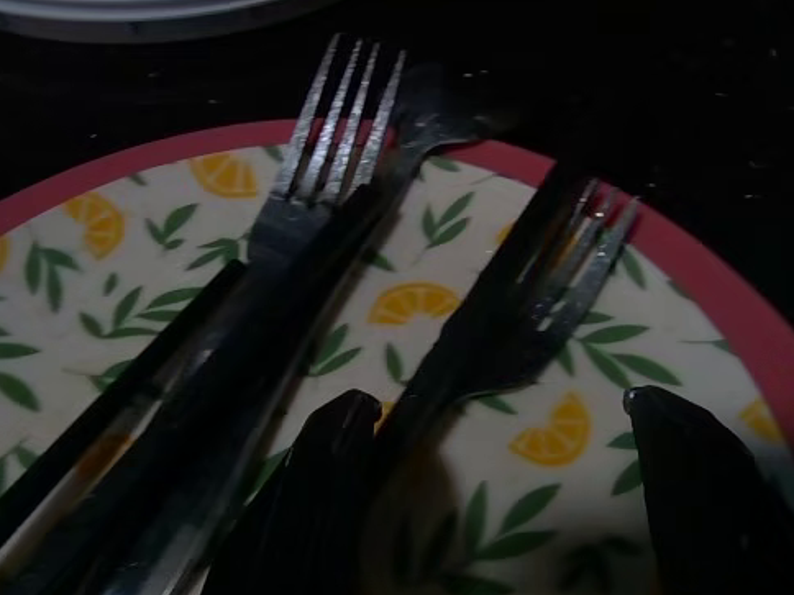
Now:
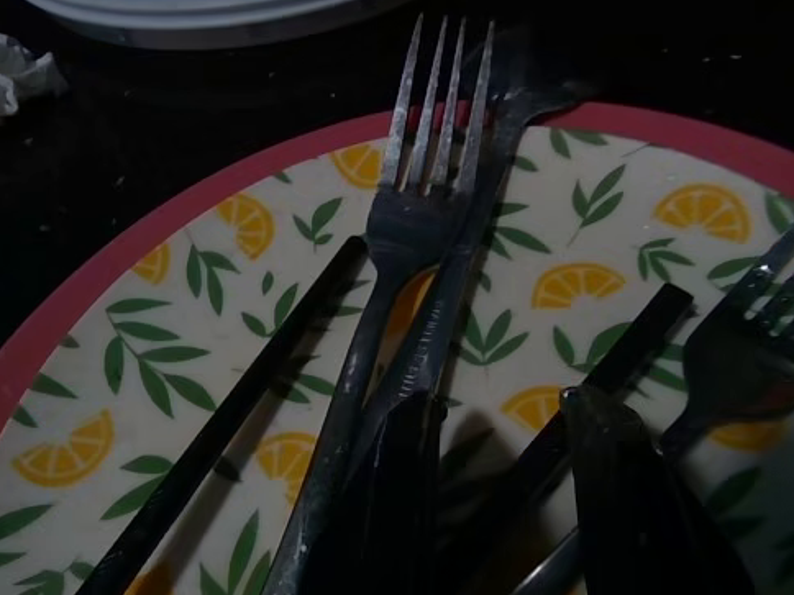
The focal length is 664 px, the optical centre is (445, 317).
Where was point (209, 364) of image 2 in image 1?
[38, 363]
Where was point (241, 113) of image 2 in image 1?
[116, 111]
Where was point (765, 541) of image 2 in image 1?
[554, 554]
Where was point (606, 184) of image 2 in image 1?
[454, 209]
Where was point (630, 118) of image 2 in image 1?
[484, 148]
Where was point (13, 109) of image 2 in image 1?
out of view
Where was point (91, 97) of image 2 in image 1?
out of view
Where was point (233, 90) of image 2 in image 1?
[111, 87]
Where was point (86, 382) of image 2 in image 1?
out of view
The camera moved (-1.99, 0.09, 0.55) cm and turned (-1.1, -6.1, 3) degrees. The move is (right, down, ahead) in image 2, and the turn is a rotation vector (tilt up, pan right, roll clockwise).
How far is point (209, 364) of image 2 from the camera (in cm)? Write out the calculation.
In image 1: (38, 363)
Lens distortion: small
Corrected for the turn = (38, 363) rotated by (1.1, 6.1, -3) degrees = (132, 366)
Shift in x = 132 - 209 = -77 px
Pixels from centre = 132 - 445 = -313 px
Depth = (focal length × move right - pixels from centre × move ahead) / shift = (664 × (-1.99) - (-313) × 0.55) / (-77) = (-1321.36 - (-172.15)) / (-77) = -1149.21 / (-77) = 14.9 cm
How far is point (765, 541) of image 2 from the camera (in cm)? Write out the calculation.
In image 1: (554, 554)
Lens distortion: small
Corrected for the turn = (554, 554) rotated by (1.1, 6.1, -3) degrees = (639, 537)
Shift in x = 639 - 765 = -126 px
Pixels from centre = 639 - 445 = 194 px
Depth = (focal length × move right - pixels from centre × move ahead) / shift = (664 × (-1.99) - 194 × 0.55) / (-126) = (-1321.36 - 106.7) / (-126) = -1428.06 / (-126) = 11.3 cm
